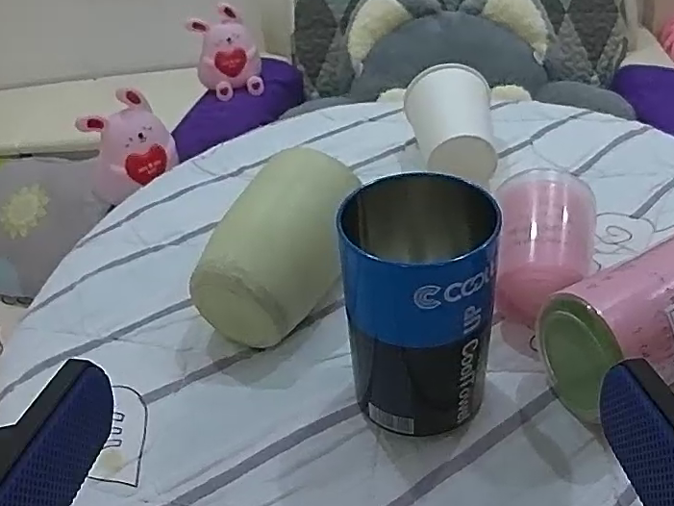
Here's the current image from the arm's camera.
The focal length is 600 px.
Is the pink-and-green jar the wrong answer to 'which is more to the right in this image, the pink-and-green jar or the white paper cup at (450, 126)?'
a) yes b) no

b) no

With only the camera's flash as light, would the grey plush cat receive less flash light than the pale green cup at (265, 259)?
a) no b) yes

b) yes

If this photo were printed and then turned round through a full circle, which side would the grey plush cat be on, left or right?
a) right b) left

a) right

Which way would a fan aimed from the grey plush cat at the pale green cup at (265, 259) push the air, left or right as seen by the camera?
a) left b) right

a) left

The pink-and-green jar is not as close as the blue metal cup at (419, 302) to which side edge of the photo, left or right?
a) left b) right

a) left

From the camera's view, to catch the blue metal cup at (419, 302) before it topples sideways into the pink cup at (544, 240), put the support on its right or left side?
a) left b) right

b) right

